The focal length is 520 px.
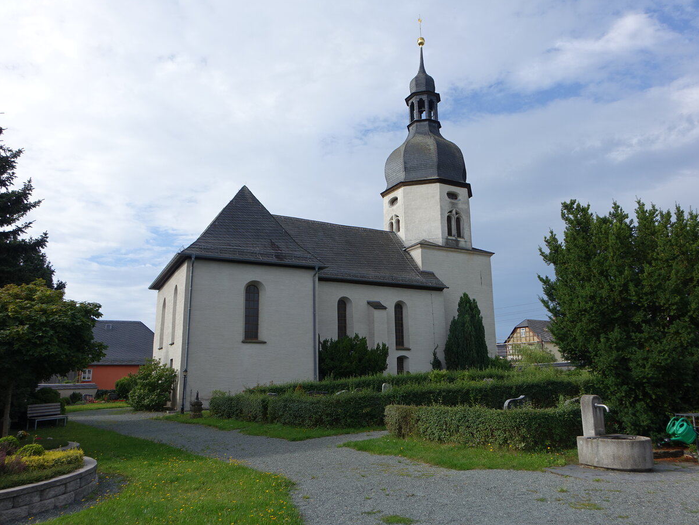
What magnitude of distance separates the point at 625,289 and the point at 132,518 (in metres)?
9.95

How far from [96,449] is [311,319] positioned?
13126 millimetres

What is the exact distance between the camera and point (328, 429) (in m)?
13.2

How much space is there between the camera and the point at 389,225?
33.4 m

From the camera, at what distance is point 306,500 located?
6659 millimetres

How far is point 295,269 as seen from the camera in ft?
77.7

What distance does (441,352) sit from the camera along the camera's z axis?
2844 centimetres

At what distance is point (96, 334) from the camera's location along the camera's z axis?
42225 millimetres

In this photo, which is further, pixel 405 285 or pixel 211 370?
pixel 405 285

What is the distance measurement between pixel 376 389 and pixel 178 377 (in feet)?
27.0

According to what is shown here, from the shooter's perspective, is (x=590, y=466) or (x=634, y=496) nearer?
(x=634, y=496)

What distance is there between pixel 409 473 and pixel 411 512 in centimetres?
222

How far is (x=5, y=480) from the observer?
6.44 metres

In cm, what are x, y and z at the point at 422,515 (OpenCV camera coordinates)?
(83, 288, 595)

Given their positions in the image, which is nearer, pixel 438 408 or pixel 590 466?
pixel 590 466

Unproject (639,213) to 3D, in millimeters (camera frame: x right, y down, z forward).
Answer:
(6537, -1101, 11749)

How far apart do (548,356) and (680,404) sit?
37.2 m

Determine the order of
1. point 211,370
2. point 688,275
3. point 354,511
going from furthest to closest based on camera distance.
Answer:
point 211,370, point 688,275, point 354,511

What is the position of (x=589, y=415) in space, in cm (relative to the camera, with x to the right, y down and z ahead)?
(421, 267, 914)

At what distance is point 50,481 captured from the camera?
6647 millimetres

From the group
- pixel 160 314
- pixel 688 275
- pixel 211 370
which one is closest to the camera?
pixel 688 275

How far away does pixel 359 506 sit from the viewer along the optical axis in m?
6.36

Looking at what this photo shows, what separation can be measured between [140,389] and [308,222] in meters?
13.0
